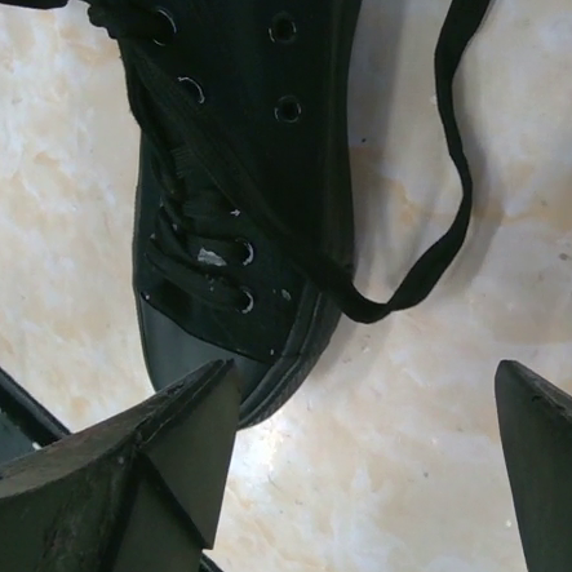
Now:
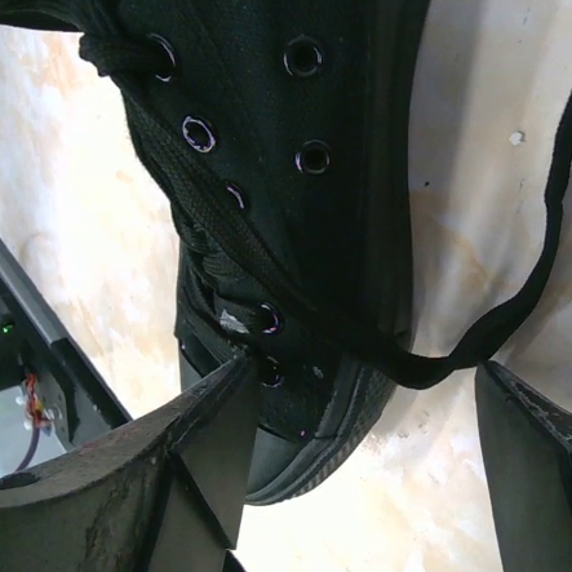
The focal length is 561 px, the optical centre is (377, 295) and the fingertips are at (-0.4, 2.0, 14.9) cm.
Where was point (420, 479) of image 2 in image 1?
[363, 395]
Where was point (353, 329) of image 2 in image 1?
[315, 259]
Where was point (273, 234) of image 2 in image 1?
[254, 173]
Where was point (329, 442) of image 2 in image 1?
[293, 360]
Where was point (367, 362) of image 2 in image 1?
[324, 290]
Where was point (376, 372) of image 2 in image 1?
[330, 300]
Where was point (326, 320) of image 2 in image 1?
[300, 245]
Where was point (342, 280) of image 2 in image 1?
[311, 213]
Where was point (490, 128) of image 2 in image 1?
[414, 93]
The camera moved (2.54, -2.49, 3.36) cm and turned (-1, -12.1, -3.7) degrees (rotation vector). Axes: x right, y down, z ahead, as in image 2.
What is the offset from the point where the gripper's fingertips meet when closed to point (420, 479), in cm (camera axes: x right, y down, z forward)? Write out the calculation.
In image 1: (363, 395)
Lens distortion: small
Without the rotation = (363, 395) rotated by (1, 12.1, 3.7) degrees = (476, 389)
Parallax in y = 389 - 479 = -90 px
Pixels from centre = 389 - 295 = 94 px
Depth = (focal length · move down - pixels from centre · move ahead) / parallax = (561 · (-2.49) - 94 · 3.36) / (-90) = (-1396.89 - 315.84) / (-90) = -1712.73 / (-90) = 19.0 cm
Right of the camera = (x - centre x) · depth / focal length = (420 - 377) · 19.0 / 561 = 1.5 cm
Down from the camera = (y - centre y) · depth / focal length = (479 - 295) · 19.0 / 561 = 6.2 cm
From the fingertips = (right, down, depth) - fingertips = (1.5, 6.2, 19.0) - (-0.4, 2.0, 14.9) = (1.9, 4.2, 4.1) cm
Between the fingers? no
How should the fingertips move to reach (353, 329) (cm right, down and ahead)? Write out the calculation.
In image 1: (315, 259)
Lens distortion: small
Without the rotation = (315, 259) rotated by (1, 12.1, 3.7) degrees = (437, 249)
Parallax in x = 437 - 353 = 84 px
Pixels from centre = 437 - 377 = 60 px
Depth = (focal length · move right - pixels from centre · move ahead) / parallax = (561 · 2.54 - 60 · 3.36) / 84 = (1424.94 - 201.6) / 84 = 1223.34 / 84 = 14.6 cm
Right of the camera = (x - centre x) · depth / focal length = (353 - 377) · 14.6 / 561 = -0.6 cm
Down from the camera = (y - centre y) · depth / focal length = (329 - 295) · 14.6 / 561 = 0.9 cm
From the fingertips = (right, down, depth) - fingertips = (-0.6, 0.9, 14.6) - (-0.4, 2.0, 14.9) = (-0.2, -1.1, -0.3) cm
Between the fingers? maybe
